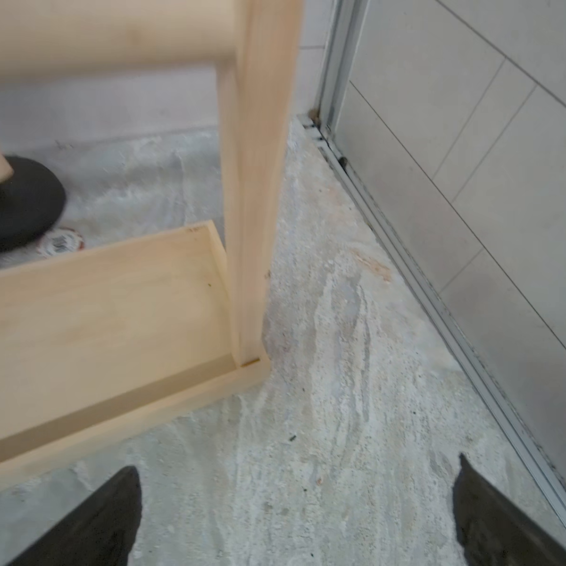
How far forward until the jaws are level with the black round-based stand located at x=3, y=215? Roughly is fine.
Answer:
around 245 mm
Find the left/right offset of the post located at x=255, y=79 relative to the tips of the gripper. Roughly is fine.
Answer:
left: 11 mm
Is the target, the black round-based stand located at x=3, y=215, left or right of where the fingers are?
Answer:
left
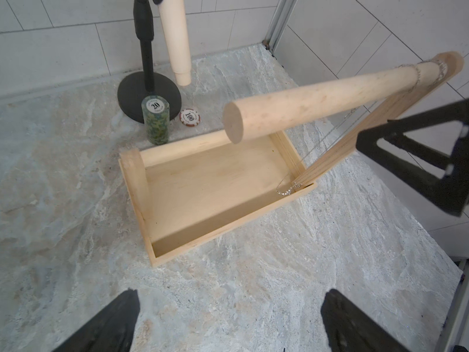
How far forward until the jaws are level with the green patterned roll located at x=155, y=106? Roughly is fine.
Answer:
around 246 mm
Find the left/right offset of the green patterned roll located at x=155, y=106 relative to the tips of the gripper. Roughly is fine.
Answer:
left: 110 mm
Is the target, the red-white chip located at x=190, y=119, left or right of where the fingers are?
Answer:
left
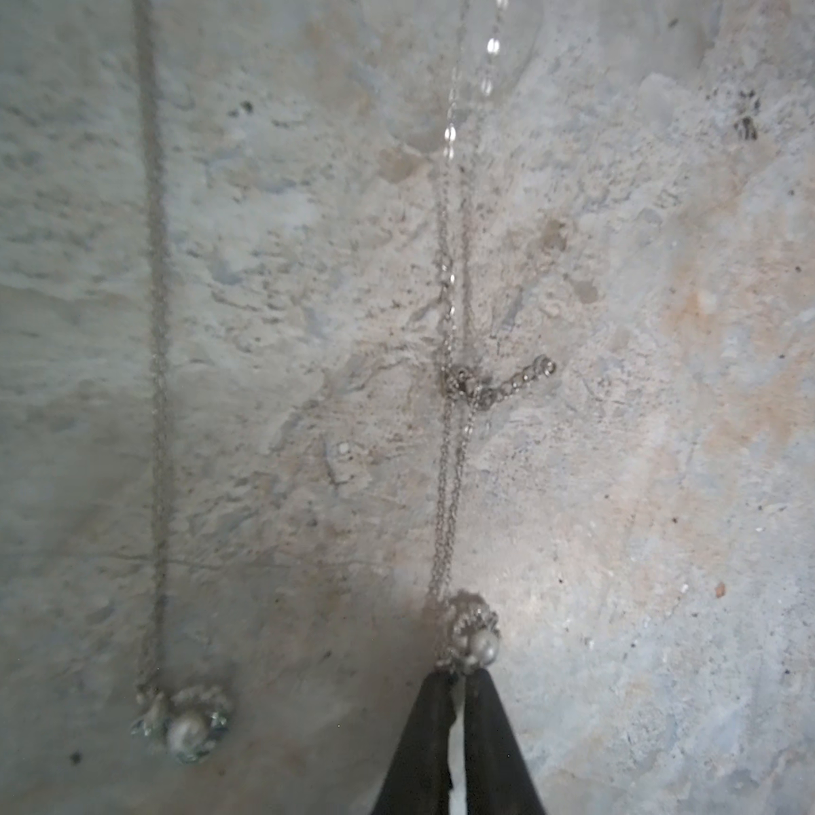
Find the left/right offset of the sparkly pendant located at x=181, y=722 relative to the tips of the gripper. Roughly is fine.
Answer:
left: 48 mm
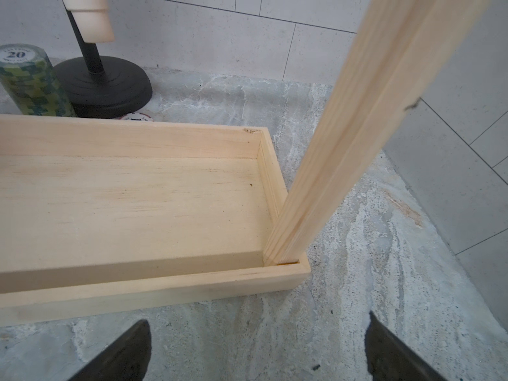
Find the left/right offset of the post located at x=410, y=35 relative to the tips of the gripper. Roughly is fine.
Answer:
right: 39 mm
